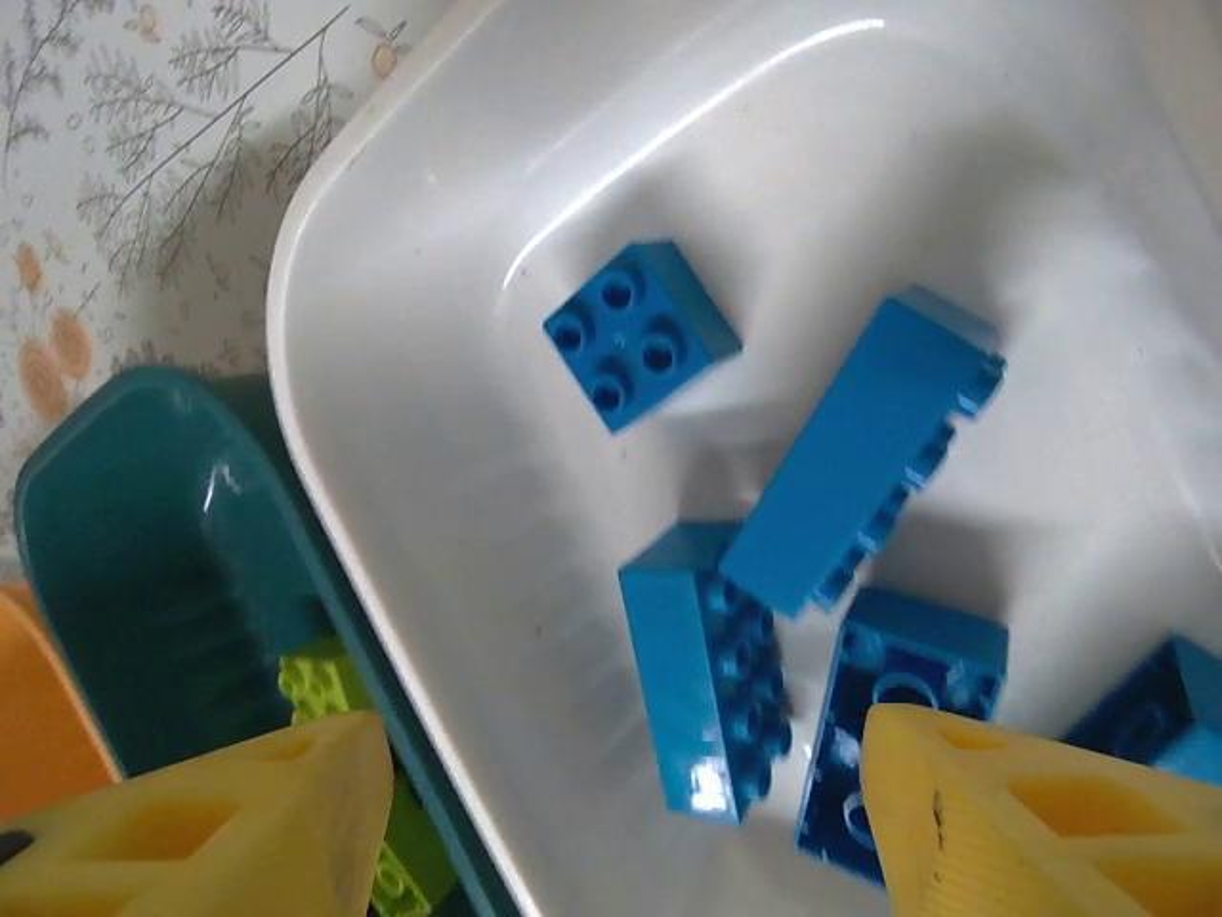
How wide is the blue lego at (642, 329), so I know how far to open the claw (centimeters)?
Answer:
3.5
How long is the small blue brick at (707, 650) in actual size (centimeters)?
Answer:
7.0
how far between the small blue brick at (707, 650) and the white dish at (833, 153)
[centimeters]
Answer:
10.6
